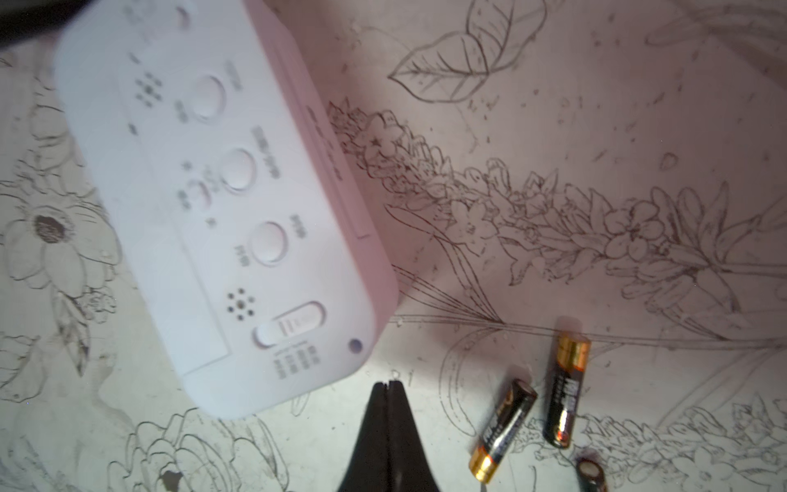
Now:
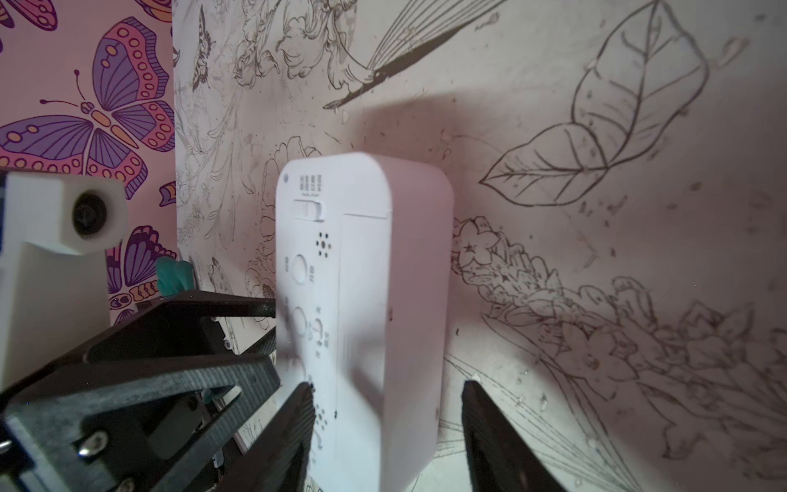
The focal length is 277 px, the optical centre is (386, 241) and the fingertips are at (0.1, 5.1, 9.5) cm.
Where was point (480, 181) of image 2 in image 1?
[389, 76]
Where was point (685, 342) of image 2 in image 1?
[525, 201]
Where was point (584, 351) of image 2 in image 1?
[465, 221]
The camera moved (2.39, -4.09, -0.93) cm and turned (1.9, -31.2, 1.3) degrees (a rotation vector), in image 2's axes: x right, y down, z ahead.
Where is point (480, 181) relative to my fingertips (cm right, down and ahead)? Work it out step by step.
Same point in image 1: (389, 76)
Lens distortion: small
Without the rotation = (389, 76) rotated by (-1.9, 31.2, -1.3) degrees = (551, 60)
Shift in y = 60 - 181 = -121 px
Pixels from centre = 60 - 241 = -181 px
Depth = (focal length * move down - pixels from centre * move ahead) / shift = (277 * (-4.09) - (-181) * (-0.93)) / (-121) = (-1132.93 - 168.33) / (-121) = -1301.26 / (-121) = 10.8 cm
Right of the camera ≈ 3.6 cm
Down from the camera ≈ -2.1 cm
Offset = (right, down, depth) - fingertips = (3.6, -2.1, 10.8) - (0.1, 5.1, 9.5) = (3.5, -7.2, 1.3) cm
Between the fingers? no
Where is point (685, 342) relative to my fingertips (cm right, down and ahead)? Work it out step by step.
Same point in image 1: (525, 201)
Lens distortion: small
Without the rotation = (525, 201) rotated by (-1.9, 31.2, -1.3) degrees = (822, 179)
Shift in y = 179 - 342 = -163 px
Pixels from centre = 179 - 241 = -62 px
Depth = (focal length * move down - pixels from centre * move ahead) / shift = (277 * (-4.09) - (-62) * (-0.93)) / (-163) = (-1132.93 - 57.66) / (-163) = -1190.59 / (-163) = 7.3 cm
Right of the camera ≈ 7.9 cm
Down from the camera ≈ 2.5 cm
Offset = (right, down, depth) - fingertips = (7.9, 2.5, 7.3) - (0.1, 5.1, 9.5) = (7.8, -2.6, -2.2) cm
Between the fingers? no
